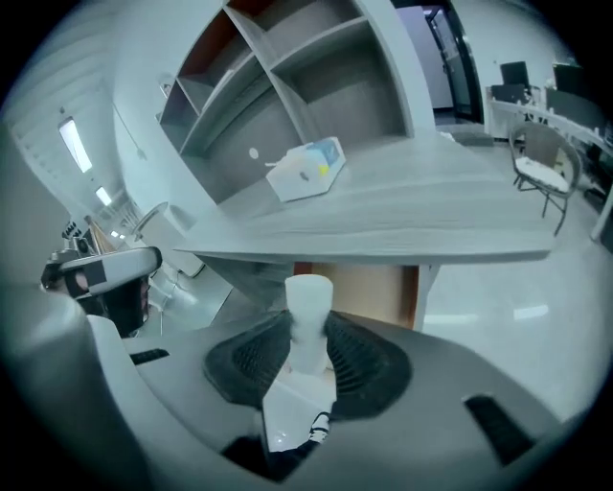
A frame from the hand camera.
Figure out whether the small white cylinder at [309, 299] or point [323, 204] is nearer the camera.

The small white cylinder at [309, 299].

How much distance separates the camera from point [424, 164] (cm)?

13.9 cm.

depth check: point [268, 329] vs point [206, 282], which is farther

Point [206, 282].

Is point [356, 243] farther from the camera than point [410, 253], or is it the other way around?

Point [356, 243].

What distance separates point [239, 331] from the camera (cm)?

6.8 cm.

